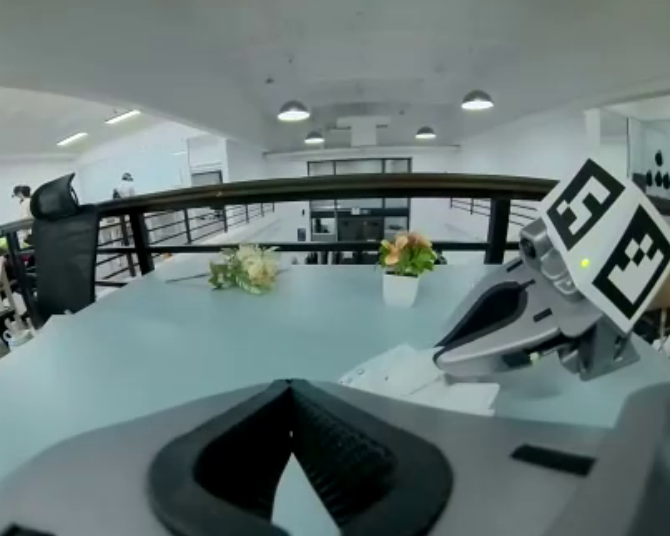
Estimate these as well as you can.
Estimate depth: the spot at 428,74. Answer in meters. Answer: 3.885 m
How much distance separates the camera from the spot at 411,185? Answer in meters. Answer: 0.740 m
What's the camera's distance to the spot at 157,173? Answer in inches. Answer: 154.8 in
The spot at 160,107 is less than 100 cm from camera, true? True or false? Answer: false
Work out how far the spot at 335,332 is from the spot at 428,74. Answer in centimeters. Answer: 533.9 cm
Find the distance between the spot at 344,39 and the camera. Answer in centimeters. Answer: 296.7 cm
